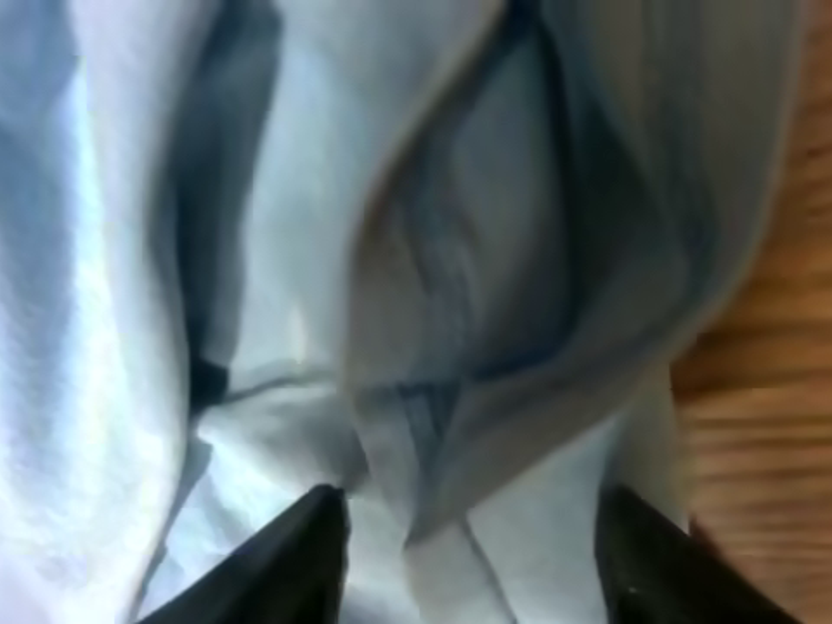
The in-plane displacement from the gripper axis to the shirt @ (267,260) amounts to 43 mm left and 31 mm up.
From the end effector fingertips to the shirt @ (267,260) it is 67 mm.
